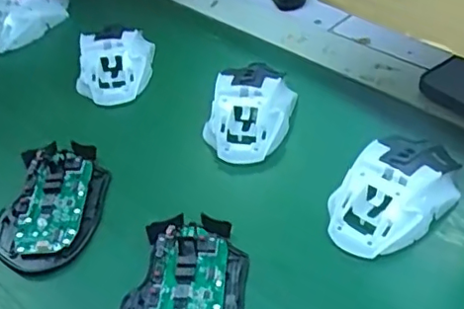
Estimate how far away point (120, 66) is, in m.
0.529
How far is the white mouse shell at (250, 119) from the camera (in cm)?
48.5
